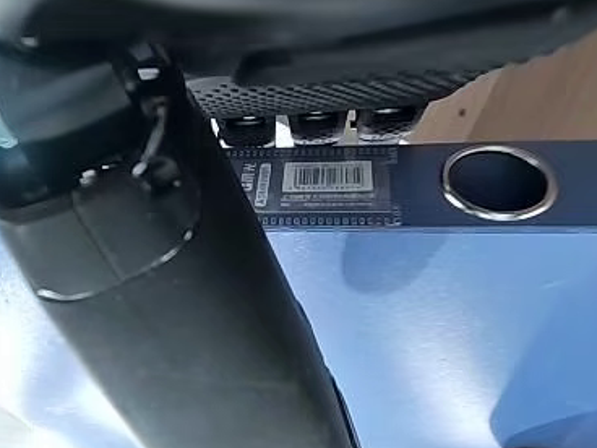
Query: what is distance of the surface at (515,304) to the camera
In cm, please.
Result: The z-distance from the camera to the surface at (515,304) is 12.7 cm.
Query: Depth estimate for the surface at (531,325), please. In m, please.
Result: The camera is separated from the surface at (531,325) by 0.129 m.
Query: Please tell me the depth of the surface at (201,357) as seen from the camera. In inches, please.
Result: The surface at (201,357) sits 2.5 in from the camera.
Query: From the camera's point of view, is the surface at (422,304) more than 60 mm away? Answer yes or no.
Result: yes
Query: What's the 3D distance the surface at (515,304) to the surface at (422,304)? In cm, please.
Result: The estimated distance from the surface at (422,304) to the surface at (515,304) is 2.2 cm.
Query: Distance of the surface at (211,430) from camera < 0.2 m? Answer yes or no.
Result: yes
